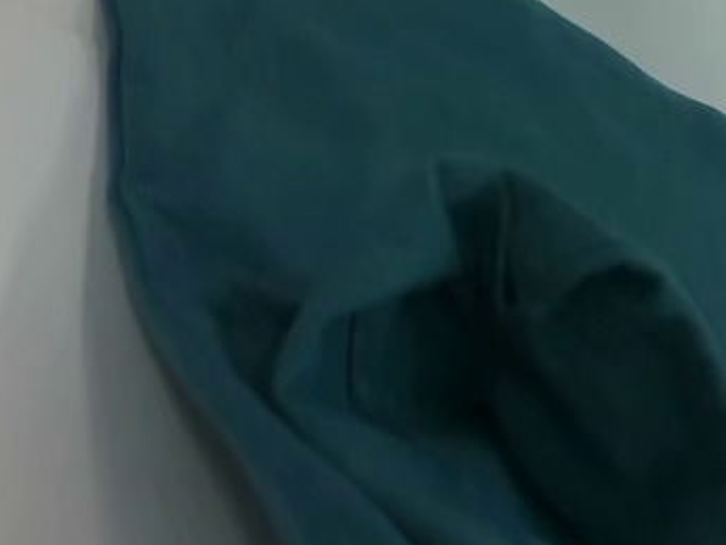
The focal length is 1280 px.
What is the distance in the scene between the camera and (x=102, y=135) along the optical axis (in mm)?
306

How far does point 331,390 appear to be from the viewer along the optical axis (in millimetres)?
299

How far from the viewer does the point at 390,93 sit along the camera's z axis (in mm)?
410

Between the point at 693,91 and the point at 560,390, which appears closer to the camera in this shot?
the point at 560,390

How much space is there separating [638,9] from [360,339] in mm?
391

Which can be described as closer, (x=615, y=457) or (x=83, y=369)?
(x=83, y=369)

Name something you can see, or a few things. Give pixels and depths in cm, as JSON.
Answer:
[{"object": "bunched shirt", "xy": [445, 114], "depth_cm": 42.7}]

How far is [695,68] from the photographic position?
64.3 cm

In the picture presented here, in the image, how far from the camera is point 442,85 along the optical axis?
0.439 meters

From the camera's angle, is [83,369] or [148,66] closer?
[83,369]

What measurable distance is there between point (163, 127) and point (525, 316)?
0.333 feet

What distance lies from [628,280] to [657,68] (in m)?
0.323

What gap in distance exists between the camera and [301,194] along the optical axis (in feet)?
1.124

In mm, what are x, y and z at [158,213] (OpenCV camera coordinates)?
(-47, -14, 296)

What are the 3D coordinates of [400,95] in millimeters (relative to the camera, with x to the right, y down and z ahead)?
(12, -58, 415)

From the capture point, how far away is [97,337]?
26.6cm

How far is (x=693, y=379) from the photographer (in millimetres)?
307

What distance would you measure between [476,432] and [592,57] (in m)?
0.267
